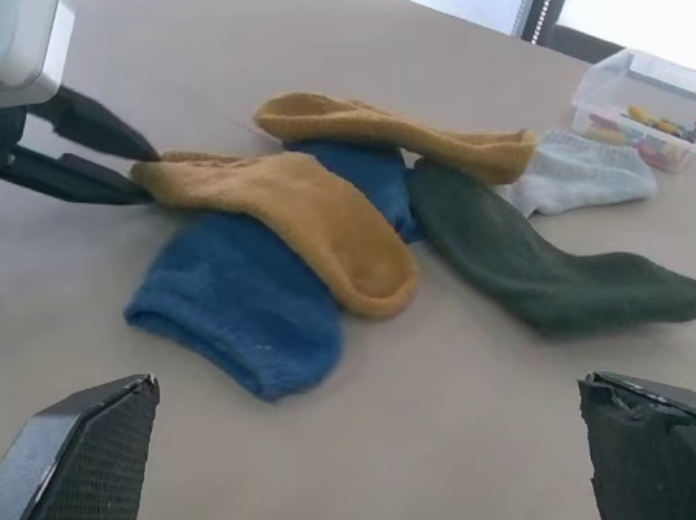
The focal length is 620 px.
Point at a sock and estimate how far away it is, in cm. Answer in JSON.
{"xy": [492, 157], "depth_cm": 33.6}
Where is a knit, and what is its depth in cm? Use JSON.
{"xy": [315, 211], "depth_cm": 29.7}
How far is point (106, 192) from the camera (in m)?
0.311
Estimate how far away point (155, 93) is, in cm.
44.3
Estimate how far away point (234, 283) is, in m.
0.276
